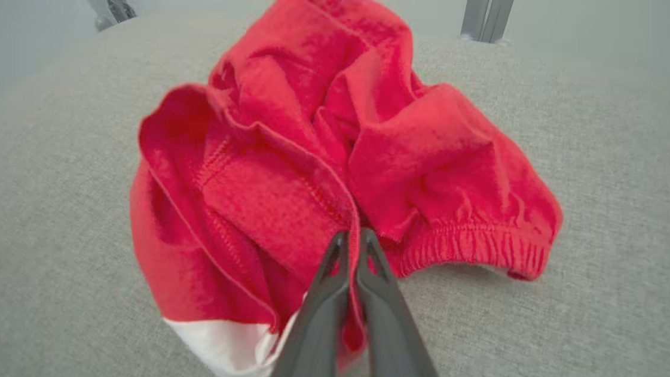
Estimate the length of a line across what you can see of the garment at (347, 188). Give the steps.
Real size: about 14.9 cm
Edge pixels: (178, 334), (460, 92)
Size in pixels = sqrt((460 - 178)^2 + (334 - 92)^2) = 372 px
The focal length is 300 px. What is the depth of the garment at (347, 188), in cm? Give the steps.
Depth = focal length * real size / size in pixels = 300 * 14.9 / 372 = 12.0 cm
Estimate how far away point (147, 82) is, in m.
0.285
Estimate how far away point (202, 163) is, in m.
0.122
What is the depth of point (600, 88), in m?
0.228
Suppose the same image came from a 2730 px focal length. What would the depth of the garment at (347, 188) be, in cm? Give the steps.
Depth = focal length * real size / size in pixels = 2730 * 14.9 / 372 = 109.3 cm
